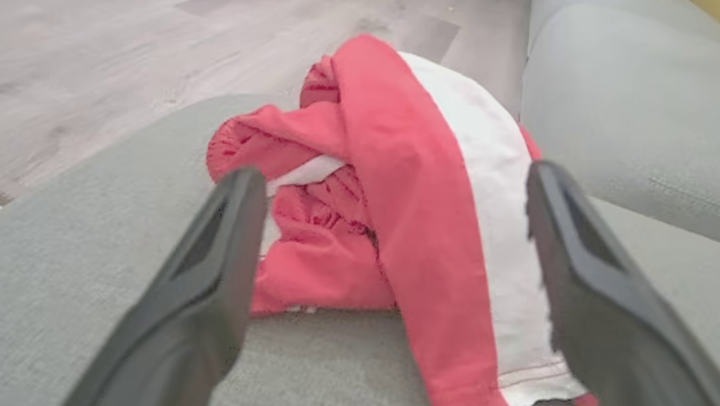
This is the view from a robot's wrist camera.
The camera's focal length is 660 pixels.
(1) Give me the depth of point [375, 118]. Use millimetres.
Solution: About 310 millimetres
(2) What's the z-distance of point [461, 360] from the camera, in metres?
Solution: About 0.285 metres
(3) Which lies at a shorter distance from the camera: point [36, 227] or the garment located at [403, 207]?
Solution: The garment located at [403, 207]
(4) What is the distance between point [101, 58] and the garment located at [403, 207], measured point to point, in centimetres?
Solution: About 125.9 centimetres
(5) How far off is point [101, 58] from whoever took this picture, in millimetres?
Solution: About 1380 millimetres
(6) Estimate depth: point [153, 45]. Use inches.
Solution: About 59.7 inches
